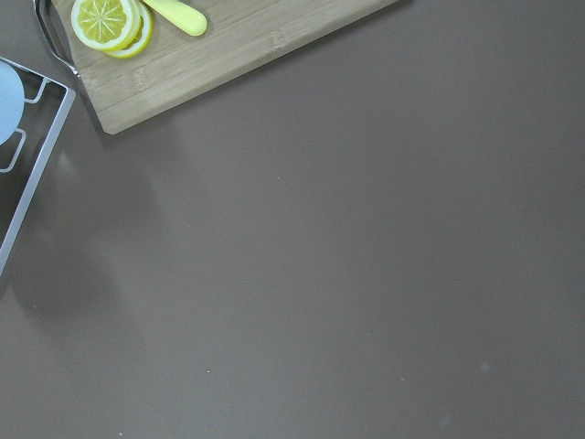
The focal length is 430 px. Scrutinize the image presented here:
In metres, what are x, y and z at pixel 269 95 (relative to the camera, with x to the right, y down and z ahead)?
(-0.023, -0.121, 0.408)

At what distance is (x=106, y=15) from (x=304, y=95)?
19.3cm

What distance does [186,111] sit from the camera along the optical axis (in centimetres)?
41.2

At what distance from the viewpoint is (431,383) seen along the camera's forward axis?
404 mm

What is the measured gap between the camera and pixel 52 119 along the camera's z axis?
0.415 metres

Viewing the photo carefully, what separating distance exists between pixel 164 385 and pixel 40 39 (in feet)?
1.187

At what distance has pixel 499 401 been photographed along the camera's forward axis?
0.402 m

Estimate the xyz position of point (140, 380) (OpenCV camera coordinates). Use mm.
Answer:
(-150, 157, 419)

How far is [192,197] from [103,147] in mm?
100

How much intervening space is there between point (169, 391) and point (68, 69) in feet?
1.089

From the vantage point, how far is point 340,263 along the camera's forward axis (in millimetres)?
407

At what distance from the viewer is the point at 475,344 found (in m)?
0.402

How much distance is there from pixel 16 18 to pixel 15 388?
369 millimetres

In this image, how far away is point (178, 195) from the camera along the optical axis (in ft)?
1.358

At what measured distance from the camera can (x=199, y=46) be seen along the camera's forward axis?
0.394 metres

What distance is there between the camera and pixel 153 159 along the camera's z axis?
0.415 m

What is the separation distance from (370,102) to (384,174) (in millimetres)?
69

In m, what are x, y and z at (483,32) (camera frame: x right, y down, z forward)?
(0.179, -0.177, 0.397)
